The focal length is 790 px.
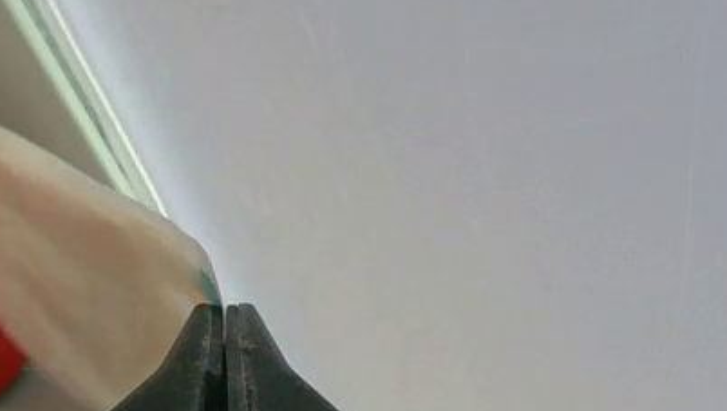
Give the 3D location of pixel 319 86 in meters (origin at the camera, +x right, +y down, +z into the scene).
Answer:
(-0.018, -0.046, 0.309)

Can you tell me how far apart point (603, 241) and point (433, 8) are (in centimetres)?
10.5

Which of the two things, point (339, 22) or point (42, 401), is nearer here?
point (42, 401)

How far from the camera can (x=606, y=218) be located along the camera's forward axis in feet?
0.97

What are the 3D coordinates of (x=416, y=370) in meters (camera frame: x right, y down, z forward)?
(0.023, 0.078, 0.377)

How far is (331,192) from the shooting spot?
336mm

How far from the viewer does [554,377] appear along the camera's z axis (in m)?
0.35

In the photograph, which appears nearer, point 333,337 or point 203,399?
point 203,399

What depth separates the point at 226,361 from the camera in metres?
0.11

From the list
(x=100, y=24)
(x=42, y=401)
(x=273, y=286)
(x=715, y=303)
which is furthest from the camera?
(x=273, y=286)

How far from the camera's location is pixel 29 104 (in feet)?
0.68

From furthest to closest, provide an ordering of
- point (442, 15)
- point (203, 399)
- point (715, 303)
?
point (715, 303) → point (442, 15) → point (203, 399)

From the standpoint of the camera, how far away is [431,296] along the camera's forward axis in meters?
0.35

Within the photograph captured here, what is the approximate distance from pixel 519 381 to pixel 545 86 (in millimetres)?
141

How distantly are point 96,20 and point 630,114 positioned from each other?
0.21 m

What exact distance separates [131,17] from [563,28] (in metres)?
0.17

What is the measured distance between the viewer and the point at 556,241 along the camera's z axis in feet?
1.02

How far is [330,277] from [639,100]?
0.15 metres

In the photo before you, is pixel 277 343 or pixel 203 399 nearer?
pixel 203 399

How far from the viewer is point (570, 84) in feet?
0.90

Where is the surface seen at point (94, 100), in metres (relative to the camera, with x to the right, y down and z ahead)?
(-0.075, -0.029, 0.211)

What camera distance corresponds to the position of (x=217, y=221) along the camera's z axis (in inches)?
14.65

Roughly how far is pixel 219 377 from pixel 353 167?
0.23 meters
